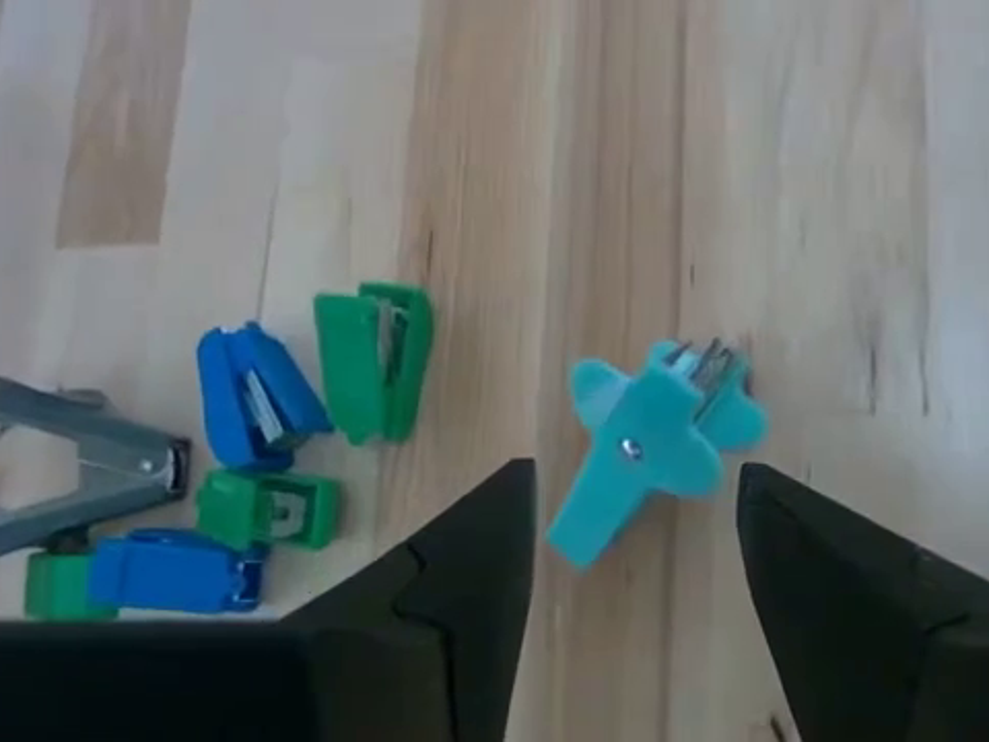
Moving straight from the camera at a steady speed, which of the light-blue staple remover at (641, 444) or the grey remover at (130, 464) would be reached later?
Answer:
the grey remover
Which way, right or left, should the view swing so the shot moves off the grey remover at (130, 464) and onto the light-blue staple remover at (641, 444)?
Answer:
right
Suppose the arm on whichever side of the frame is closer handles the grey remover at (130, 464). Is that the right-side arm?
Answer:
no
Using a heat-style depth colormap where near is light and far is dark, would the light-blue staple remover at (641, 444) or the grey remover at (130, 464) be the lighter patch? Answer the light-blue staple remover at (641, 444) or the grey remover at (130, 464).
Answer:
the light-blue staple remover
